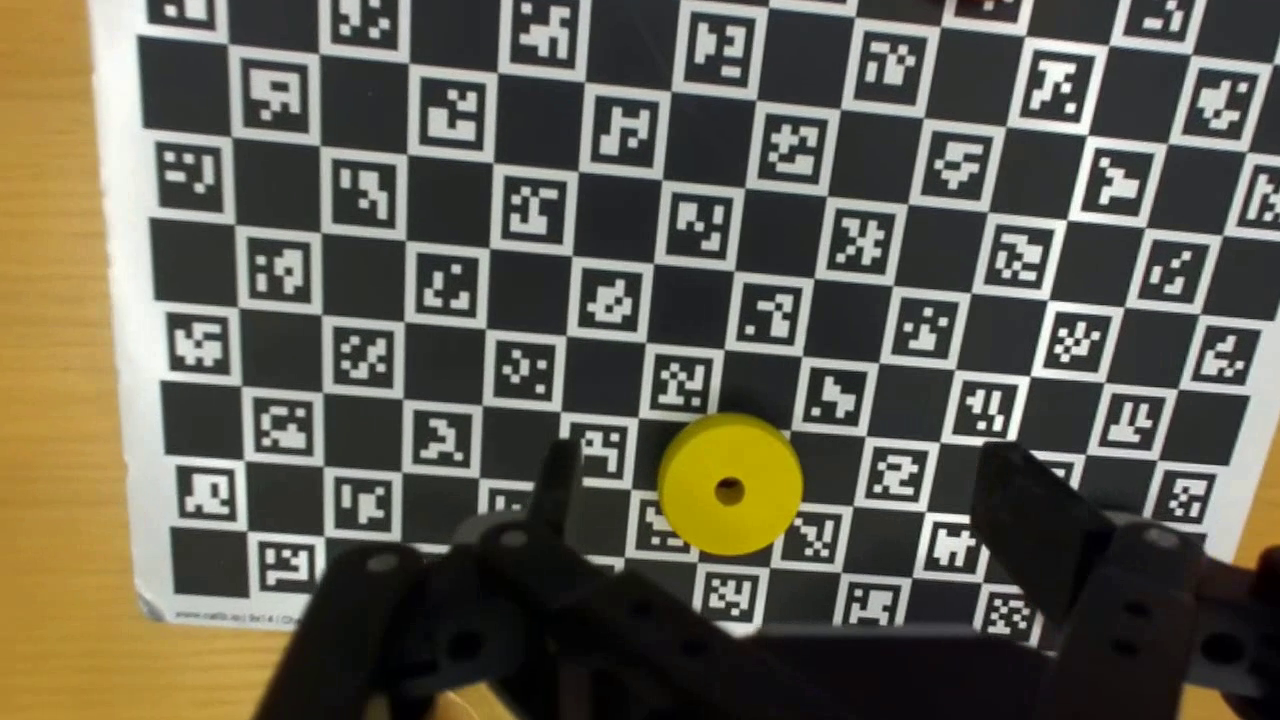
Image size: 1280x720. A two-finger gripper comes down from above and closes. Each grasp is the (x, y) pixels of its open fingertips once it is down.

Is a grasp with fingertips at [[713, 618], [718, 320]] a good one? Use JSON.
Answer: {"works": true}

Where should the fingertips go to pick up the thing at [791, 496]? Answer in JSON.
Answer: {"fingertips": [[621, 512], [833, 440]]}

